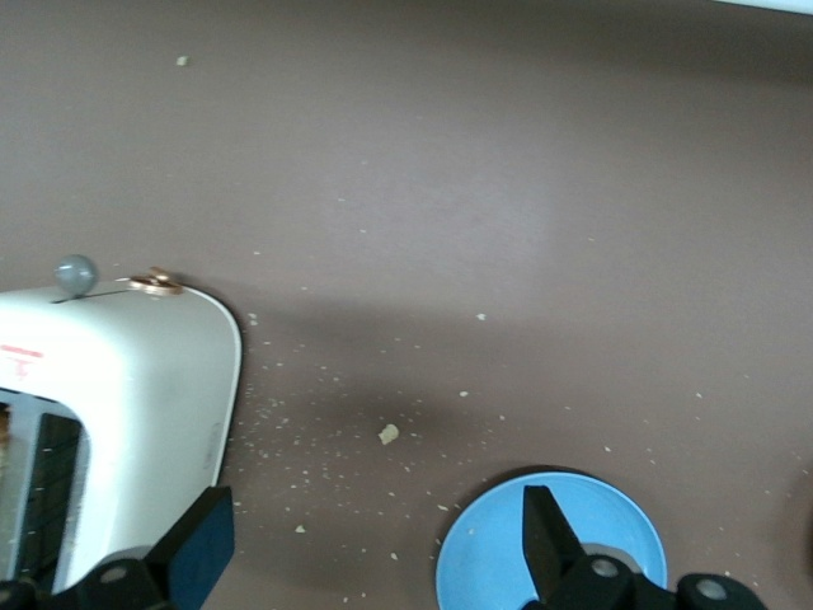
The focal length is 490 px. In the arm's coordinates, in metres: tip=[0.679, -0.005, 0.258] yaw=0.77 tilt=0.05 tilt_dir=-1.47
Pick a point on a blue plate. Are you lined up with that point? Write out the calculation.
Blue plate: pixel (488, 566)
Where the gripper would land: (408, 343)
Gap right in the picture ≈ 0.069 m
Gap up in the picture ≈ -0.203 m
Picture right, in the arm's axes = (cos(yaw), sin(yaw)) = (cos(0.77), sin(0.77)) = (0.718, 0.696)
Picture up, in the arm's axes = (-sin(yaw), cos(yaw)) = (-0.696, 0.718)
Move = gap right · picture right + gap up · picture up = 0.069 · (0.718, 0.696) + (-0.203) · (-0.696, 0.718) = (0.191, -0.098) m
Target = tip + move = (0.679, -0.005) + (0.191, -0.098) = (0.870, -0.103) m
Distance to move = √(0.191² + (-0.098)²) = 0.215 m
Lined up (within 0.02 m)? 0.215 ≥ 0.02, so no
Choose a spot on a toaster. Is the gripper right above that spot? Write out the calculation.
Toaster: pixel (128, 407)
Where the gripper would land: (408, 343)
Gap right in the picture ≈ -0.151 m
Gap up in the picture ≈ -0.004 m
Picture right, in the arm's axes = (cos(yaw), sin(yaw)) = (cos(0.77), sin(0.77)) = (0.718, 0.696)
Picture up, in the arm's axes = (-sin(yaw), cos(yaw)) = (-0.696, 0.718)
Move = gap right · picture right + gap up · picture up = -0.151 · (0.718, 0.696) + (-0.004) · (-0.696, 0.718) = (-0.106, -0.108) m
Target = tip + move = (0.679, -0.005) + (-0.106, -0.108) = (0.573, -0.113) m
Distance to move = √((-0.106)² + (-0.108)²) = 0.151 m
Lined up (within 0.02 m)? 0.151 ≥ 0.02, so no
